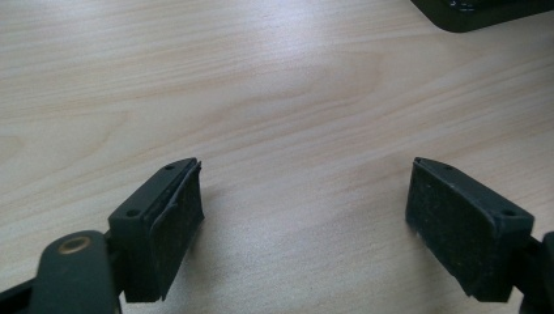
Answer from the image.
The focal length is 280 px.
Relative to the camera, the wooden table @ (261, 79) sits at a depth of 13.7 centimeters.
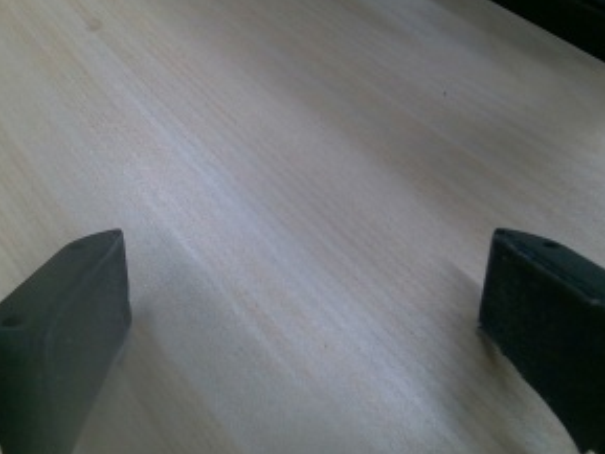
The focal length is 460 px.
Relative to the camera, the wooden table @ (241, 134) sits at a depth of 12.8 centimeters.
